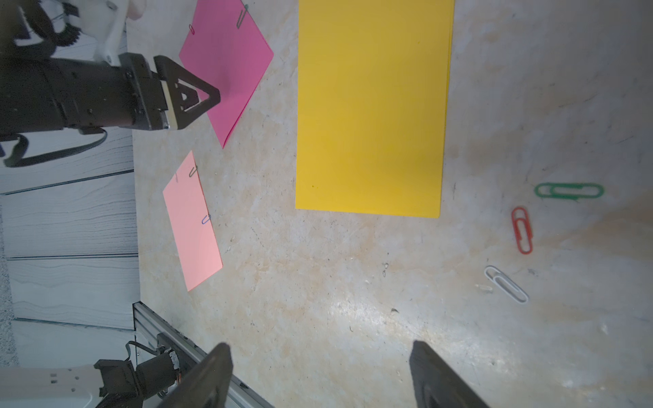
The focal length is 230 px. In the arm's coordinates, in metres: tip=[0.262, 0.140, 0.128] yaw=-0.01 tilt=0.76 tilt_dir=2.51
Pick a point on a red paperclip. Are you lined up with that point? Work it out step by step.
Red paperclip: pixel (515, 218)
Where the gripper would land if it went straight down: (411, 278)
Error right in the image ≈ 0.064 m
Error up in the image ≈ 0.048 m
Image right, in the arm's axes = (cos(yaw), sin(yaw)) = (cos(-0.01), sin(-0.01)) = (1.000, -0.010)
Image up, in the arm's axes = (-sin(yaw), cos(yaw)) = (0.010, 1.000)
Move = error right × image right + error up × image up = 0.064 × (1.000, -0.010) + 0.048 × (0.010, 1.000) = (0.064, 0.047) m
Target = tip + move = (0.262, 0.140) + (0.064, 0.047) = (0.326, 0.187) m
Distance to move = √(0.064² + 0.047²) = 0.079 m
Lined up (within 0.02 m)? 0.079 ≥ 0.02, so no
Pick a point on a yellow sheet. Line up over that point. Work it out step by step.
Yellow sheet: pixel (375, 48)
Where the gripper would land if it went straight down: (411, 278)
Error right in the image ≈ -0.032 m
Error up in the image ≈ 0.178 m
Image right, in the arm's axes = (cos(yaw), sin(yaw)) = (cos(-0.01), sin(-0.01)) = (1.000, -0.010)
Image up, in the arm's axes = (-sin(yaw), cos(yaw)) = (0.010, 1.000)
Move = error right × image right + error up × image up = -0.032 × (1.000, -0.010) + 0.178 × (0.010, 1.000) = (-0.030, 0.178) m
Target = tip + move = (0.262, 0.140) + (-0.030, 0.178) = (0.232, 0.318) m
Distance to move = √((-0.030)² + 0.178²) = 0.181 m
Lined up before moving (within 0.02 m)? 0.181 ≥ 0.02, so no
